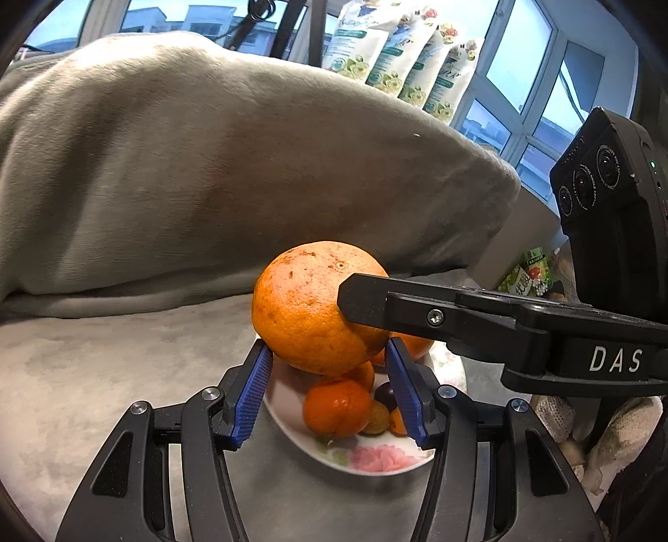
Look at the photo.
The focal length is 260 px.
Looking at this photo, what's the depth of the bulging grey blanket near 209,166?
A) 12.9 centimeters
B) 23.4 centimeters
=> A)
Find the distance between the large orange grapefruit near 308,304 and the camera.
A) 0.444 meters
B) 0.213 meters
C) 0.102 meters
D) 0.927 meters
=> C)
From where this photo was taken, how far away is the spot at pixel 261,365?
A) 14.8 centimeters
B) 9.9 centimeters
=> B)
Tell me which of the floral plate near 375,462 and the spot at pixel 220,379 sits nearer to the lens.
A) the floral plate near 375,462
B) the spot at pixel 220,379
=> A)
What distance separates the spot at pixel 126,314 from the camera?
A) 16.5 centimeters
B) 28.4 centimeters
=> A)
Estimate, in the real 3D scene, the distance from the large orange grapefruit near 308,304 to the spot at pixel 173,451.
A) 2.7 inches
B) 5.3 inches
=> B)
